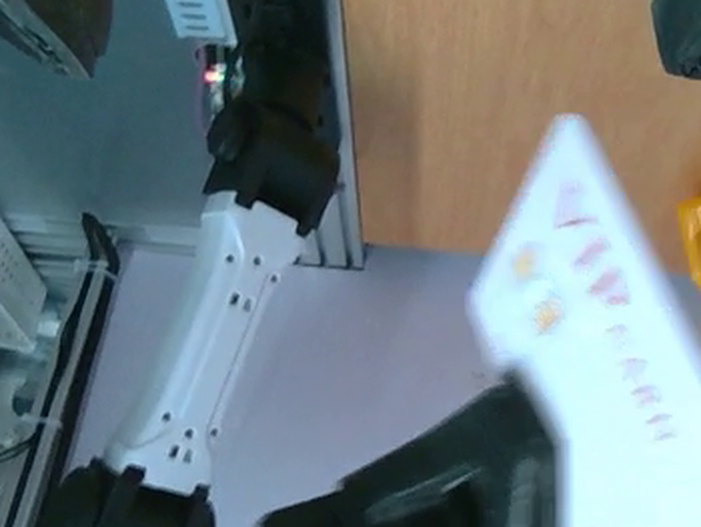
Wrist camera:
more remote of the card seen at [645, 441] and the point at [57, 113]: the point at [57, 113]
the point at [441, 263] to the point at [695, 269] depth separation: 208 millimetres
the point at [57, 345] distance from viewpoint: 835 millimetres
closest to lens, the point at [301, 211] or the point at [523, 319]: the point at [523, 319]
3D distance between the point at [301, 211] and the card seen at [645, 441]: 473 millimetres
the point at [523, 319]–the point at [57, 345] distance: 801 millimetres
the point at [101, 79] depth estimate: 677 millimetres
